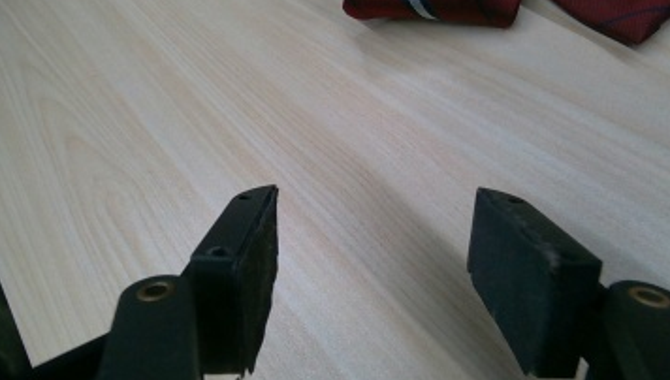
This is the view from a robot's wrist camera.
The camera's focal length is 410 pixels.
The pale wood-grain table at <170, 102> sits 20.2 cm from the camera.
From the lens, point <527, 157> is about 13.8 cm away.
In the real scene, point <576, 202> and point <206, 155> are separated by 14.7 cm, point to point.
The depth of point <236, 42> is 20.0 cm.
